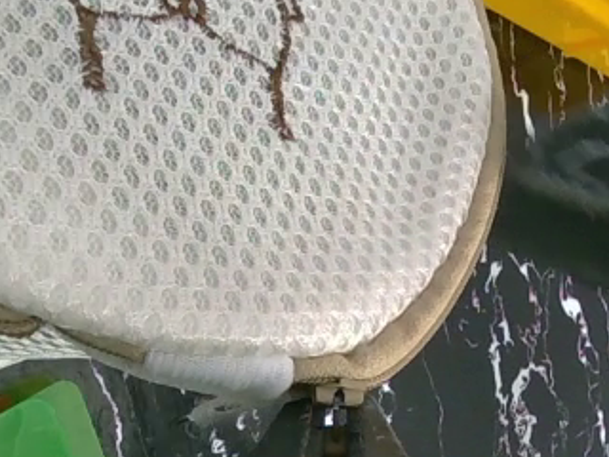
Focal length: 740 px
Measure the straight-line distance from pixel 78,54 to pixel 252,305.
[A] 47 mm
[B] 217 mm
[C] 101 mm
A

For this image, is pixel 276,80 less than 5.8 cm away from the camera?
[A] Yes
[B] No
B

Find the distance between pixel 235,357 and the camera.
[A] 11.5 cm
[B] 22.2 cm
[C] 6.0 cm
A

